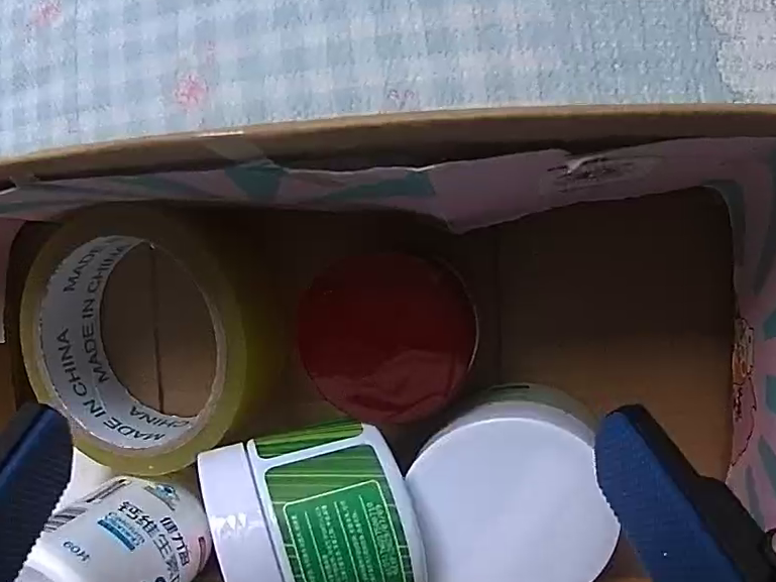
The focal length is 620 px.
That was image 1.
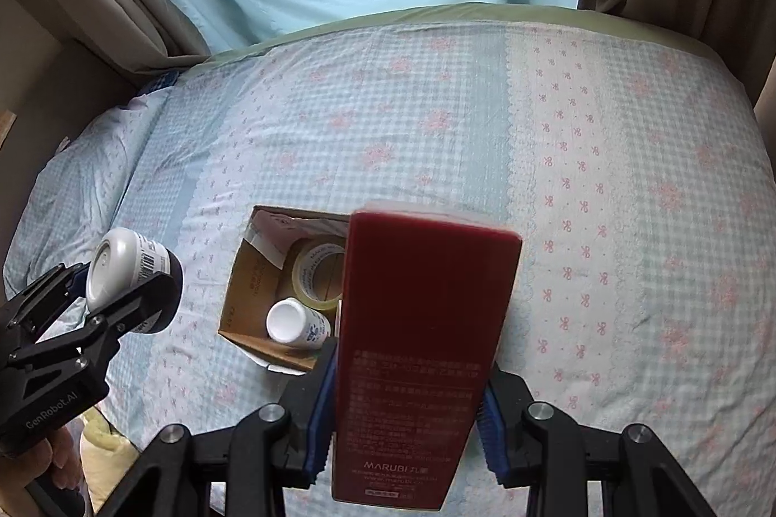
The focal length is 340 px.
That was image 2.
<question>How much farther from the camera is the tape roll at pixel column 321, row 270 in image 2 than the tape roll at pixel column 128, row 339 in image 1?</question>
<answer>225 mm</answer>
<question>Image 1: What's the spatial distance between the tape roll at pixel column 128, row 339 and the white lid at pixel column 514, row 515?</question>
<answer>166 mm</answer>
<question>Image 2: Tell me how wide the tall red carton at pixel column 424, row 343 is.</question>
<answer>38 mm</answer>
